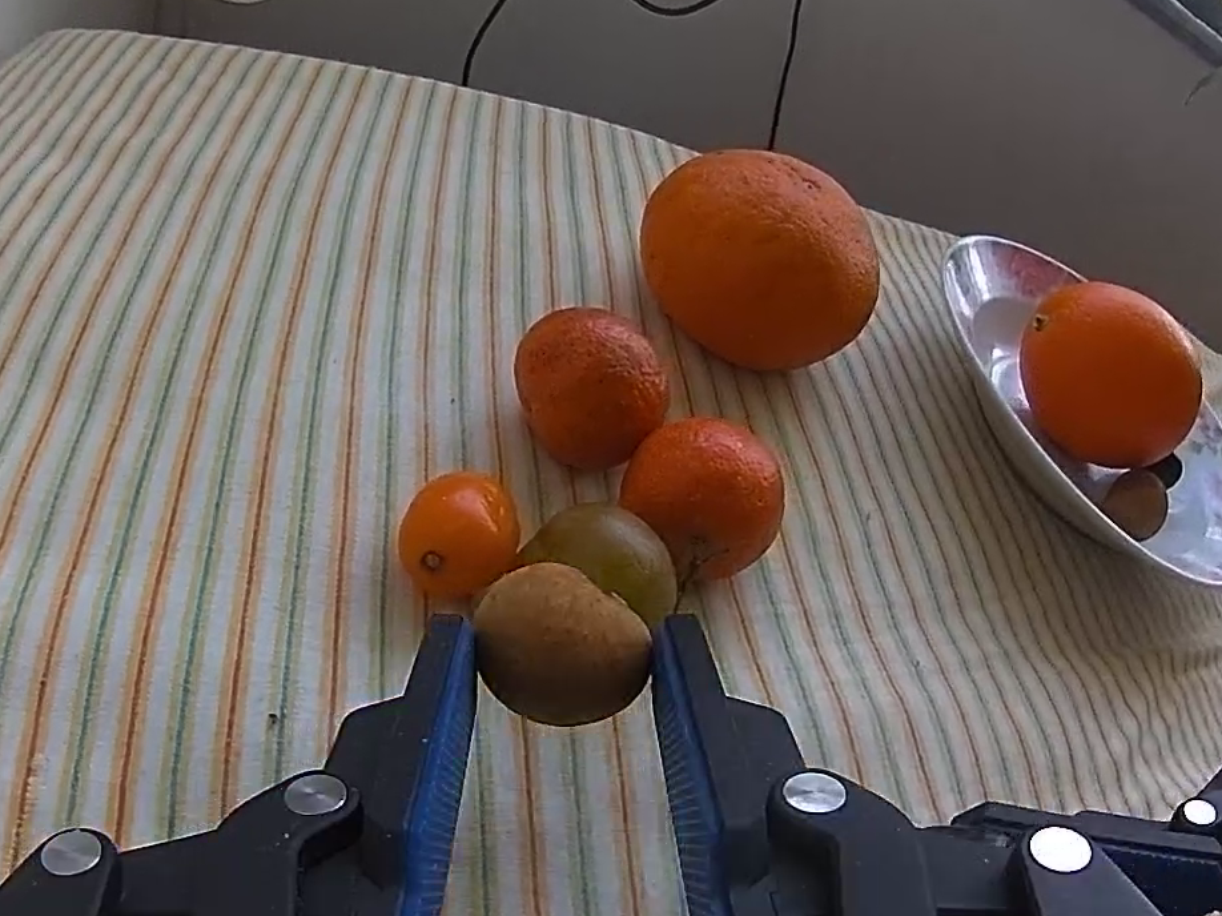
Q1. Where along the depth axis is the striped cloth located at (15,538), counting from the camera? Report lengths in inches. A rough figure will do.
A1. 5 inches

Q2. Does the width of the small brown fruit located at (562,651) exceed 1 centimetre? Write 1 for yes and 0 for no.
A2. 1

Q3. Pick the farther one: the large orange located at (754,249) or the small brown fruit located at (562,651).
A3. the large orange

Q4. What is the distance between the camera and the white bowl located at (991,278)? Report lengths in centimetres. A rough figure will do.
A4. 30 centimetres

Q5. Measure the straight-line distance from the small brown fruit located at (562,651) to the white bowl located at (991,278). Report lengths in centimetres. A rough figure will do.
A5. 27 centimetres

